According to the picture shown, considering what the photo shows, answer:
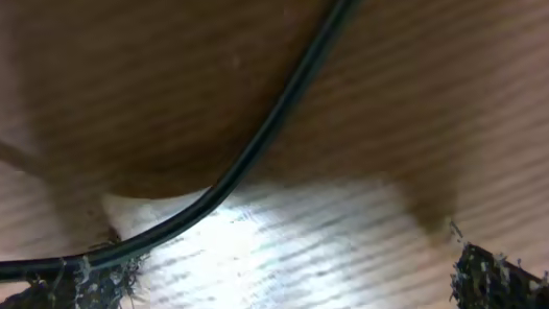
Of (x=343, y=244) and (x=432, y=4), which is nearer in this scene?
(x=432, y=4)

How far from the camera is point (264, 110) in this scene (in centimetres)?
8.5

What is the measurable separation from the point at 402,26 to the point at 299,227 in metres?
0.06

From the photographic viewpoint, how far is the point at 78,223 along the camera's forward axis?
93 mm

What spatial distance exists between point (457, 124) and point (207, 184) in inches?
2.74

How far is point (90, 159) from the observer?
86mm

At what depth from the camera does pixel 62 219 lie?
0.302ft

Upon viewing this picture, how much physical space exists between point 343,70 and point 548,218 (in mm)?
83

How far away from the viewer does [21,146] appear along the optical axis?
8.4 cm

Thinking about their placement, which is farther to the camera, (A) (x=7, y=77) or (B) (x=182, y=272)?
(B) (x=182, y=272)

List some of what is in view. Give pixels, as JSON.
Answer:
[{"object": "black cable", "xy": [275, 127]}]

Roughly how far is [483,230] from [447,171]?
26 mm

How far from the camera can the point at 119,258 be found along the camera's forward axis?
92 millimetres

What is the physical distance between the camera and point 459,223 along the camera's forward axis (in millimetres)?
102

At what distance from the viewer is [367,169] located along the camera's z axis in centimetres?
9.3

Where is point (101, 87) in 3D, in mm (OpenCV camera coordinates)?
(-41, -16, 81)

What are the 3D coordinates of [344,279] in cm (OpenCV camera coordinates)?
(2.2, 3.9, 10.6)

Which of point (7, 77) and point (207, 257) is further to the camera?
point (207, 257)
